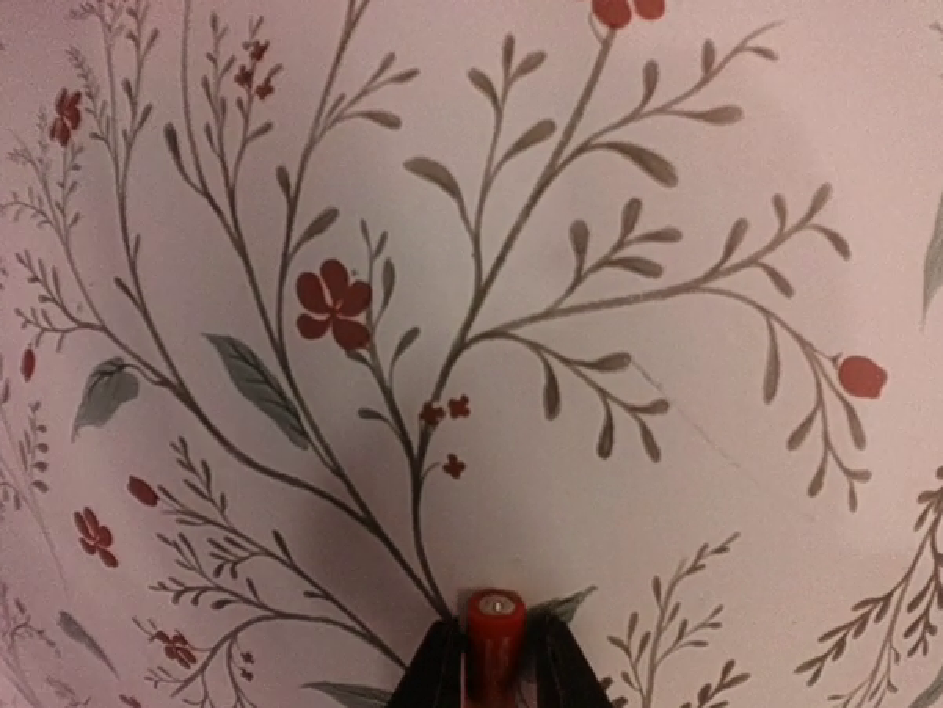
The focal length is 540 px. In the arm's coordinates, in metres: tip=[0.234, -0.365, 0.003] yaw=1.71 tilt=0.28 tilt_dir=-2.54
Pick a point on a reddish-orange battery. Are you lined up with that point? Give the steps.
Reddish-orange battery: at (491, 667)
Where the gripper would land: (499, 646)
Offset right in the image: about -0.001 m
Offset up in the image: about -0.004 m
Image right, in the arm's axes = (cos(yaw), sin(yaw)) = (cos(1.71), sin(1.71)) = (-0.139, 0.990)
Image up, in the arm's axes = (-sin(yaw), cos(yaw)) = (-0.990, -0.139)
Move = offset right * image right + offset up * image up = -0.001 * (-0.139, 0.990) + (-0.004) * (-0.990, -0.139) = (0.004, 0.000) m
New position = tip + move = (0.234, -0.365) + (0.004, 0.000) = (0.238, -0.365) m
Distance to move = sqrt(0.004^2 + 0.000^2) = 0.004 m
Lined up (within 0.02 m)? 0.004 < 0.02, so yes
